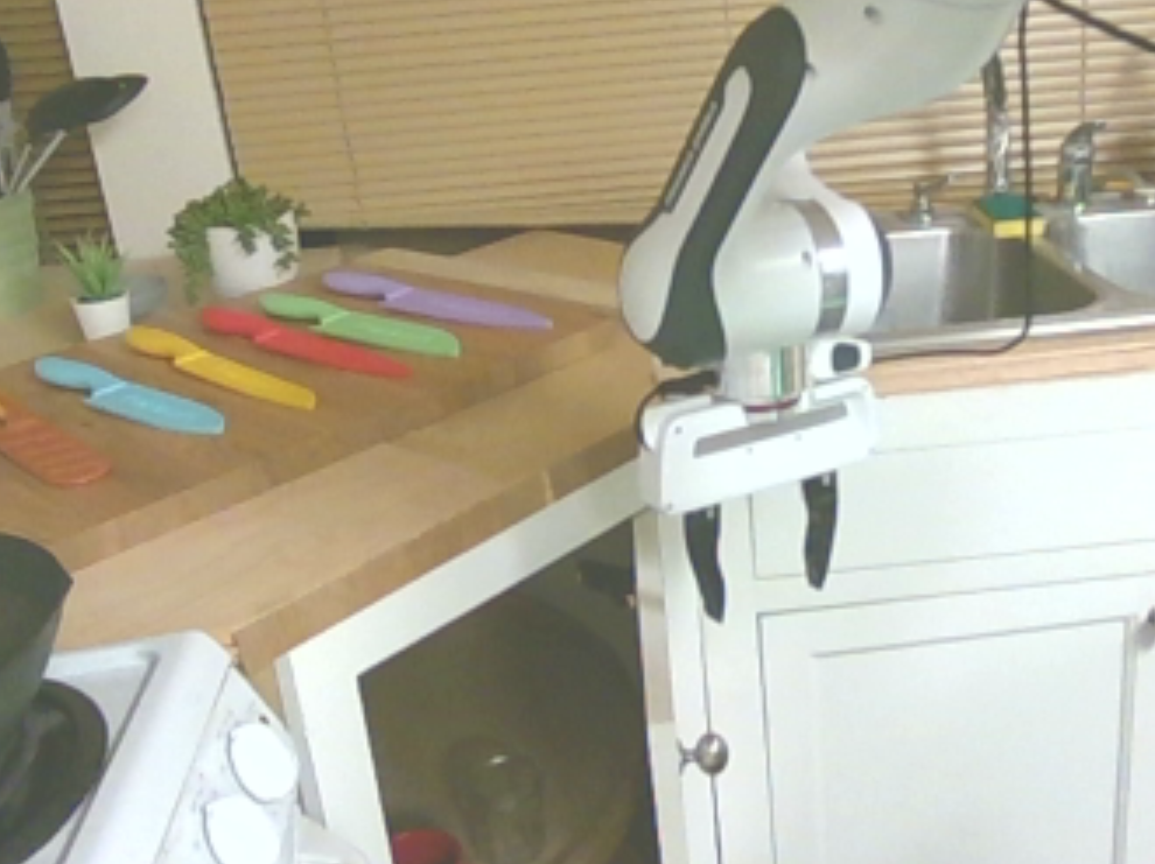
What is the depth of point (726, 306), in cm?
85.6
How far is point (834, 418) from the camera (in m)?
1.059
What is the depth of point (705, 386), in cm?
100.5
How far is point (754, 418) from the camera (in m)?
1.020
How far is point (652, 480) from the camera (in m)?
0.993
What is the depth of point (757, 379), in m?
0.988
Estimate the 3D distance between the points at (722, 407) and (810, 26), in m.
0.338
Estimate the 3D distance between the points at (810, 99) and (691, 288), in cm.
14.9
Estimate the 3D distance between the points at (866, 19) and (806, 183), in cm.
22.3
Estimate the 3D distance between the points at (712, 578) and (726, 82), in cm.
41.1
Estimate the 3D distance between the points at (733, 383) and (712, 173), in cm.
23.1
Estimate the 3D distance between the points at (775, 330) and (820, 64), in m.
0.202
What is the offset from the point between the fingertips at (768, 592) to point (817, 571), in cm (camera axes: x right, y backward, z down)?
3.9, -0.8, -1.6
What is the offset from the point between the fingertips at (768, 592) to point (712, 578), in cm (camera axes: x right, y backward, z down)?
-4.4, 3.9, -1.6
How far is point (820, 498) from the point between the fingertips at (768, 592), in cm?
8.5
